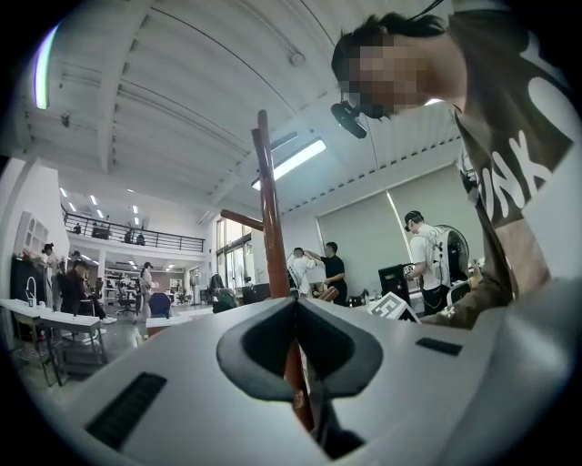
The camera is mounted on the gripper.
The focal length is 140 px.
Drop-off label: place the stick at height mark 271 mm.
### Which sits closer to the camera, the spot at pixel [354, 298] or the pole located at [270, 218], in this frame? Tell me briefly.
The pole located at [270, 218] is closest.

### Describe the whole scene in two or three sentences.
A wide fisheye view shows a gripper with dark jaws in front of an upright reddish-brown stick with a side branch. A person in a dark shirt with white lettering leans in on the right, wearing a device on their head. Behind them is a large, bright white hall with a railed upper level, tables and several other people.

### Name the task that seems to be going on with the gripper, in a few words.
Handling a branched, rack-like stick

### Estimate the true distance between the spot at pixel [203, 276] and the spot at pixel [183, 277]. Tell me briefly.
It's about 1.79 m.

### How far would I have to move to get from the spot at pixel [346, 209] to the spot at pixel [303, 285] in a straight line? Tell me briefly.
About 1.90 m apart.

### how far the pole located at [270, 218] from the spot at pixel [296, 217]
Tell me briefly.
Best guess: 3.34 m.

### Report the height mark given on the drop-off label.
The height mark on the label is 271 mm.

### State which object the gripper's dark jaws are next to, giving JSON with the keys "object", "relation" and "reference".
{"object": "reddish-brown branched stick", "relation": "next to", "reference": "dark gripper jaws"}

